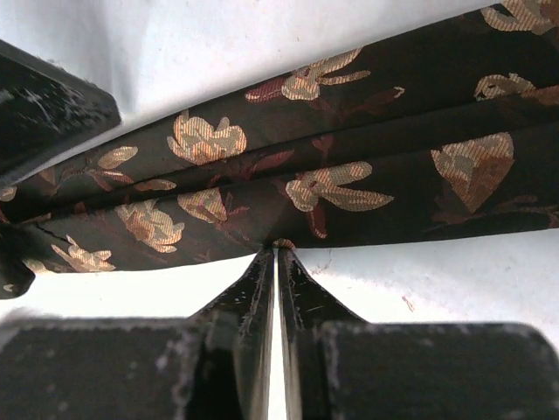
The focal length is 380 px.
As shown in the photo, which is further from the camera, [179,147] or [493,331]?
[179,147]

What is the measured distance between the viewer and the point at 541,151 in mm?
105

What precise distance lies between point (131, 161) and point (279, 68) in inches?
2.70

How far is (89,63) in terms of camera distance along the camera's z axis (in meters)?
0.149

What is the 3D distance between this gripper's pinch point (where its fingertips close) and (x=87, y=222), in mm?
80

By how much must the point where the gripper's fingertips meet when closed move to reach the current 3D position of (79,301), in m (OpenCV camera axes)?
(-0.103, 0.030, 0.046)

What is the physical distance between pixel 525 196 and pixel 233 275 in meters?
0.111

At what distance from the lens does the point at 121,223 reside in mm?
152

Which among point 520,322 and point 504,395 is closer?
point 504,395

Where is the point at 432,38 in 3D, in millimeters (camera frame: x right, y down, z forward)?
(44, -49, 108)

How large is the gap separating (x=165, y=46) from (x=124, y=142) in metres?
0.039

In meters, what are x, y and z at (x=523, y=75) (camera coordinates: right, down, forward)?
(0.069, -0.038, 0.107)

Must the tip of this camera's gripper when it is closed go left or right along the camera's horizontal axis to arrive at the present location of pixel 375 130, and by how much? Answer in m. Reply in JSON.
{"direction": "right", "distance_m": 0.033}

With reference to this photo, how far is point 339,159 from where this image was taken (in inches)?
4.99

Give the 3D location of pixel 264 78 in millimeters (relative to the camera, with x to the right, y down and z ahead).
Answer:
(-5, -46, 132)

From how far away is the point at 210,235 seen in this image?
14.6 cm

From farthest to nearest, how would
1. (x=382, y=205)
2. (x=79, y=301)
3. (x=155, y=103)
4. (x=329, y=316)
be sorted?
(x=79, y=301), (x=155, y=103), (x=382, y=205), (x=329, y=316)

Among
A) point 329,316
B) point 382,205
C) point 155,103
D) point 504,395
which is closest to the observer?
point 504,395

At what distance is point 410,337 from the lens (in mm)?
34

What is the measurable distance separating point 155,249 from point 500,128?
0.133 meters

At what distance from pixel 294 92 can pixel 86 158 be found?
9.0 cm

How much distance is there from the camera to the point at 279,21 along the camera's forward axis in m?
0.124

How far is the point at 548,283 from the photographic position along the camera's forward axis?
0.127 meters

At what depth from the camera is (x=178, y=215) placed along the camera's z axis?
0.144 meters

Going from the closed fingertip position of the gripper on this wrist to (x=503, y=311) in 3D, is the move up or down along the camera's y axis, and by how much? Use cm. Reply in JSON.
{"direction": "down", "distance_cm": 1.8}

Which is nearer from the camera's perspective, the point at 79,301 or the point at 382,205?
the point at 382,205
